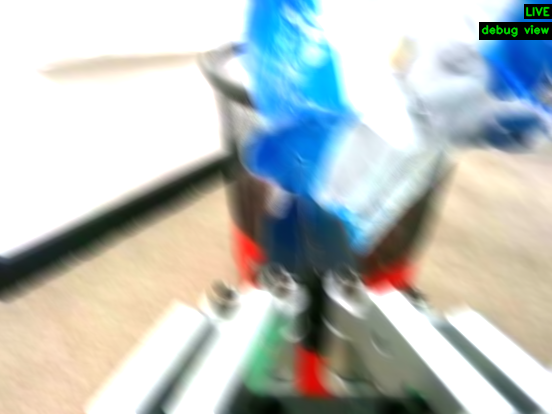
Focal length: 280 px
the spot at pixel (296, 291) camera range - 9.1 cm
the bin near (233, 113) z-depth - 20.1 cm
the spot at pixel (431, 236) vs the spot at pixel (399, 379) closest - The spot at pixel (399, 379)
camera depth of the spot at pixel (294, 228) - 11.6 cm
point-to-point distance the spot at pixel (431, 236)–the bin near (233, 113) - 45.3 cm
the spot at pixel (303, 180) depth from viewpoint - 12.4 cm
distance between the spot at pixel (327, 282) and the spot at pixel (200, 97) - 50.5 cm
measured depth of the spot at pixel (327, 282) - 9.4 cm
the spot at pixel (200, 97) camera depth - 53.8 cm
